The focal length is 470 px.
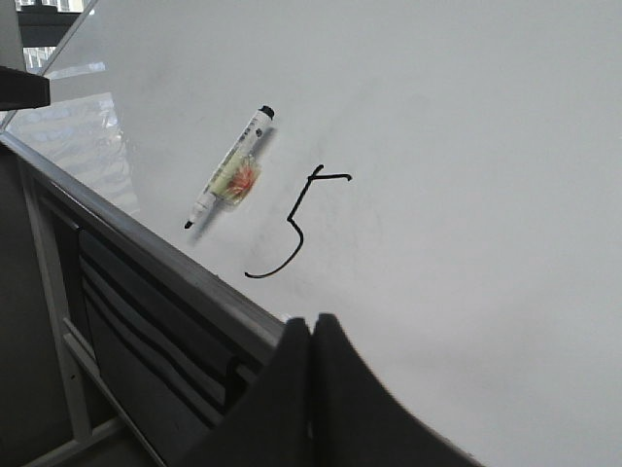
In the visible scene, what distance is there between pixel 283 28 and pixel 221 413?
1.350 feet

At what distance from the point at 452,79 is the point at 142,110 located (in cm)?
39.8

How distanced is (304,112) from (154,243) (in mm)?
196

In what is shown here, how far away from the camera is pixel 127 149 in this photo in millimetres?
582

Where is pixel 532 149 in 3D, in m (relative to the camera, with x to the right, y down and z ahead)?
(0.141, -0.048, 0.311)

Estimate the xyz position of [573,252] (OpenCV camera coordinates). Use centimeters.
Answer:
(14.8, 1.7, 27.4)

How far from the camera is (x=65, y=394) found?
1096 millimetres

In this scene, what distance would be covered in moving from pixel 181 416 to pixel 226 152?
1.107 ft

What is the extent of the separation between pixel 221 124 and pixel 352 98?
6.15 inches

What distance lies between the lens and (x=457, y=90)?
36.0 centimetres

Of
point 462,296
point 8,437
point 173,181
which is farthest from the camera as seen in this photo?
point 8,437

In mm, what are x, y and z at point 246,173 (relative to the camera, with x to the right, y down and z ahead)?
(-63, -46, 438)

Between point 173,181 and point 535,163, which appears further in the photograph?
point 173,181

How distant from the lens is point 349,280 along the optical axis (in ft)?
1.131

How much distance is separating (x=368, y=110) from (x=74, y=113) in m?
0.498

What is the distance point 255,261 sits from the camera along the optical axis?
1.305ft

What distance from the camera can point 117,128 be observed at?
24.23 inches

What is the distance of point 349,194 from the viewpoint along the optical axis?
1.237 feet

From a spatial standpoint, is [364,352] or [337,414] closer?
[337,414]

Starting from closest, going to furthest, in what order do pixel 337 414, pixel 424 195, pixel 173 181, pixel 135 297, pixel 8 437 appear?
pixel 337 414
pixel 424 195
pixel 173 181
pixel 135 297
pixel 8 437

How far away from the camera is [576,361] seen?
0.251 m

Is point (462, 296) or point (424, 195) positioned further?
point (424, 195)

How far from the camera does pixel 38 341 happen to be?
39.74 inches
